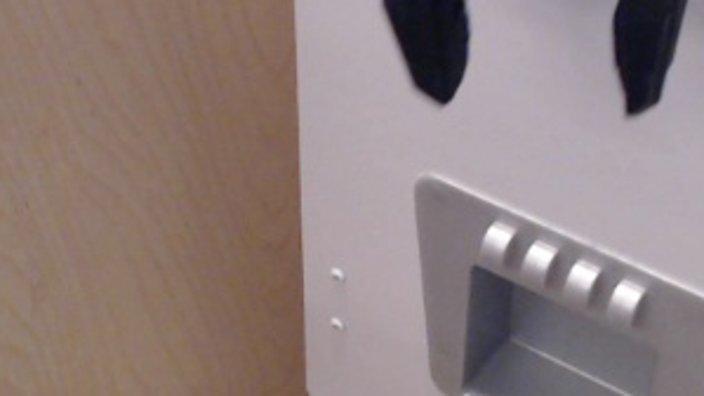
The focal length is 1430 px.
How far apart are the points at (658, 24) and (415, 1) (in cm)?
6.5
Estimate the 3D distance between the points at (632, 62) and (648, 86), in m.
0.008
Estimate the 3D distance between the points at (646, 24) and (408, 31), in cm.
6.5
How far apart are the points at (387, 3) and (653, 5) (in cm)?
7.1
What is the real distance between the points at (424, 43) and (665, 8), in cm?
6.7
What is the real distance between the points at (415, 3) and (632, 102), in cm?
6.4
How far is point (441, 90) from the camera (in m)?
0.406
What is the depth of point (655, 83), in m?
0.378
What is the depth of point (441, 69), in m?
0.403
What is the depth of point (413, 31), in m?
0.392
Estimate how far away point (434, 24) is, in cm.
39.2
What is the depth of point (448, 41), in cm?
40.7
